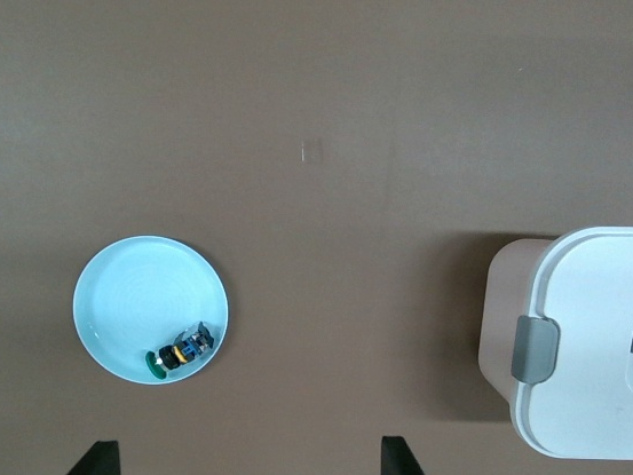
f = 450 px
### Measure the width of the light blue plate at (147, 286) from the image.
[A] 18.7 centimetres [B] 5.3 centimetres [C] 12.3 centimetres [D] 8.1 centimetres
A

